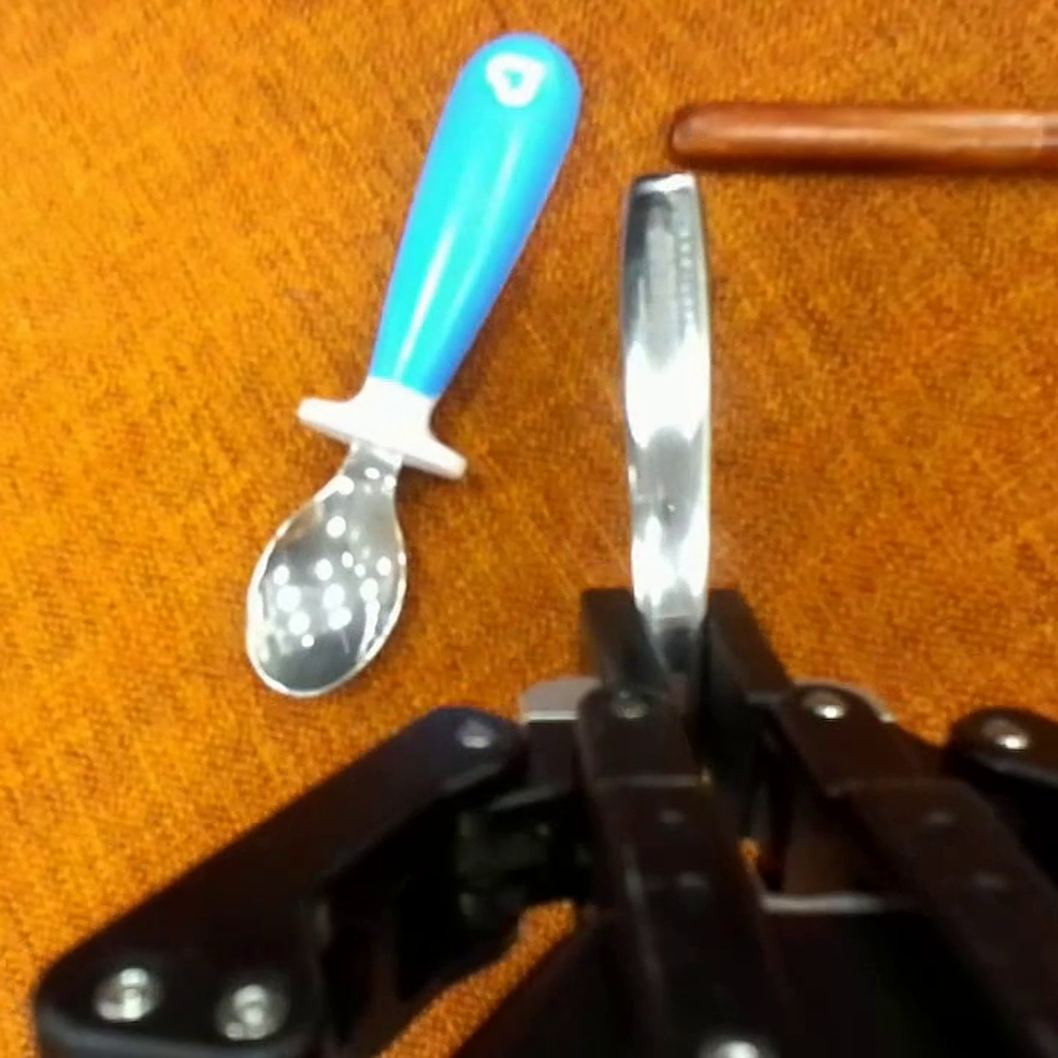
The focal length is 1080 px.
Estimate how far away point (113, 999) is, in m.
0.083
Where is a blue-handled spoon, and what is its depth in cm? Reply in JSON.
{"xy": [476, 221], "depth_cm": 19.1}
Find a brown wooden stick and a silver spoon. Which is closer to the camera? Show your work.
Brown wooden stick: pixel (1051, 141), depth: about 18.4 cm
Silver spoon: pixel (667, 397), depth: about 15.4 cm
Comparison: 15.4 < 18.4
Closer: silver spoon
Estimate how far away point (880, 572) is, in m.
0.187
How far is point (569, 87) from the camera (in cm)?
19.4
